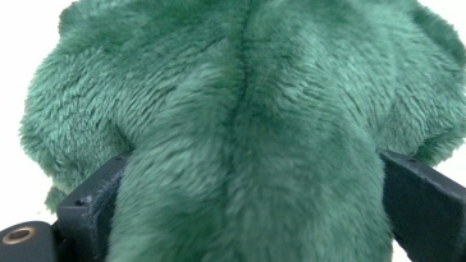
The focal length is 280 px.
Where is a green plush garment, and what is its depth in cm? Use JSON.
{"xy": [255, 88], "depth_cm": 8.2}
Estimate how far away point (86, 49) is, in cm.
9.4
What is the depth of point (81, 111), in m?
0.094
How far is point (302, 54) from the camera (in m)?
0.088
